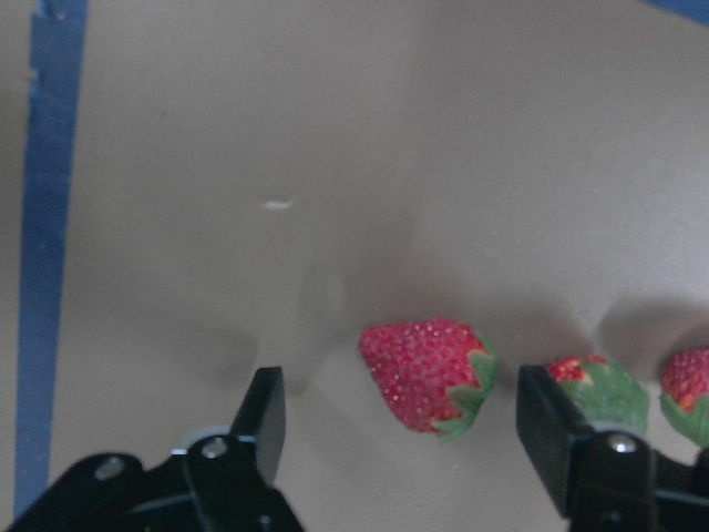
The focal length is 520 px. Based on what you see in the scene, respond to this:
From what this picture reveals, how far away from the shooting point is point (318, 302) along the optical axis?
0.463ft

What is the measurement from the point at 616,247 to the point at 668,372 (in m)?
0.051

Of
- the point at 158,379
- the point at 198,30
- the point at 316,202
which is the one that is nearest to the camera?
the point at 198,30

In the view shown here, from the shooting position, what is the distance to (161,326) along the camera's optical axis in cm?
13.9

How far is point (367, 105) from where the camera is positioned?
116 mm

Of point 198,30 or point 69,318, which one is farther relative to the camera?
point 69,318

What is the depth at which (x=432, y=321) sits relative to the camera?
0.454 feet

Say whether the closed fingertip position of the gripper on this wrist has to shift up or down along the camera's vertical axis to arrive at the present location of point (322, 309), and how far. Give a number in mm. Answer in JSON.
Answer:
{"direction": "up", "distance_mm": 26}

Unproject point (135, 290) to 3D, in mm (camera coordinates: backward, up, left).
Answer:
(-133, -7, 58)

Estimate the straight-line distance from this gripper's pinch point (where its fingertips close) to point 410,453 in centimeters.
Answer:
3.2

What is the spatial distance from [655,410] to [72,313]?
0.619 feet

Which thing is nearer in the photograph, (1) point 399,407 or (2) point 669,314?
(1) point 399,407

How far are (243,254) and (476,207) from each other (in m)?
0.061

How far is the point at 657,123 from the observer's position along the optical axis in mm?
127

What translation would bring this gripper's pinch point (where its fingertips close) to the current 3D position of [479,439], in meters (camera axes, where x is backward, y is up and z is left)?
(-0.018, -0.021, -0.028)

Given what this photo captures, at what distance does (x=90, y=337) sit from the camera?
0.138 m

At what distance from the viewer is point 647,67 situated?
119 millimetres

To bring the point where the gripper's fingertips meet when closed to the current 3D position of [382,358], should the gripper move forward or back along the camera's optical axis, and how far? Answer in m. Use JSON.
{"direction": "back", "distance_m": 0.020}

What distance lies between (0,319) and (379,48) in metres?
0.116

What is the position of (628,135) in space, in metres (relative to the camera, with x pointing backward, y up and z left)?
(-0.127, 0.032, -0.065)

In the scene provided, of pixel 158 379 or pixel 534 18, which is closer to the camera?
pixel 534 18

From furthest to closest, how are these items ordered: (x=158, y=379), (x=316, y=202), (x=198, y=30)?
(x=158, y=379)
(x=316, y=202)
(x=198, y=30)

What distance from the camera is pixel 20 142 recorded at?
111 mm

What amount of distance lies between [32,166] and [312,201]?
62 mm

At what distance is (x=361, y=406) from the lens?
163mm

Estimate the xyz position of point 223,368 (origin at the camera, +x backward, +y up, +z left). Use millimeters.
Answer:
(-149, -30, 40)

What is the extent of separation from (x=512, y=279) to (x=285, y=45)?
0.085m
